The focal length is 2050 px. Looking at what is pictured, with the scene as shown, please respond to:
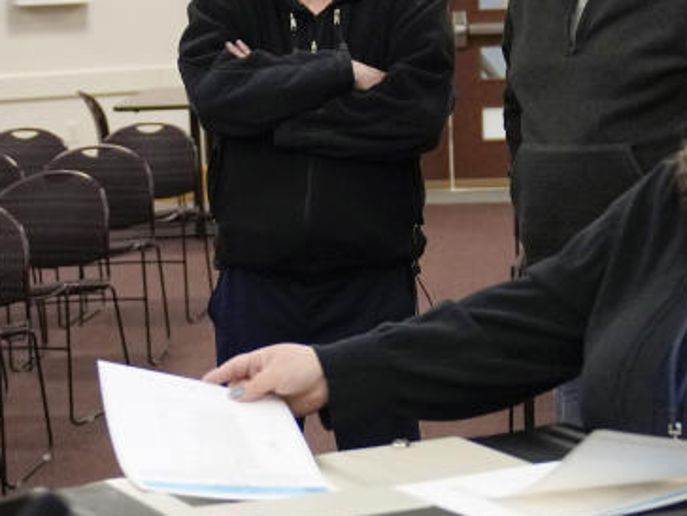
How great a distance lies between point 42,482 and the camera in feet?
21.5

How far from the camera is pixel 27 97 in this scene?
14.5 meters

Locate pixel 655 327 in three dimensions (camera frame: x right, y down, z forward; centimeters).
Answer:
(31, 7, 207)

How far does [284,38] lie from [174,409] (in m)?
2.12

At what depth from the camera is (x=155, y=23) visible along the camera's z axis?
1468cm

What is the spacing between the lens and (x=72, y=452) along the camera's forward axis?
23.2ft

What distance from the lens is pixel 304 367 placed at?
218 cm

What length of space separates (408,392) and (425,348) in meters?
0.05

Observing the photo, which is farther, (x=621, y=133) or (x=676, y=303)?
(x=621, y=133)

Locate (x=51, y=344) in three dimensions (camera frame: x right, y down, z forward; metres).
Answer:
(-1.34, 0.40, 9.35)

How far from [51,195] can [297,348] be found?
6.17 metres

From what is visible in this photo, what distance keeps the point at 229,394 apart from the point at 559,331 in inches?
14.9

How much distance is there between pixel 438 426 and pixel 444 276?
3.86 m

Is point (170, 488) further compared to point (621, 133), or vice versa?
point (621, 133)

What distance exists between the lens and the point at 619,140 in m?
3.83

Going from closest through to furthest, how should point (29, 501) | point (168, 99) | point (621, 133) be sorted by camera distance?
point (29, 501)
point (621, 133)
point (168, 99)

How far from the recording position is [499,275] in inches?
431

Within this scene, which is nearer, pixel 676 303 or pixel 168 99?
pixel 676 303

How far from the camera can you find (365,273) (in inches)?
155

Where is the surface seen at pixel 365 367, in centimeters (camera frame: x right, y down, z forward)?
(2, 12, 223)

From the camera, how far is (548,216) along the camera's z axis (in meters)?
3.98

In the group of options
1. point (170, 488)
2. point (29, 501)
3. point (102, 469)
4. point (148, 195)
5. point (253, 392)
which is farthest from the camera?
point (148, 195)

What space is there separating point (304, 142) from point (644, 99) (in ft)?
2.09
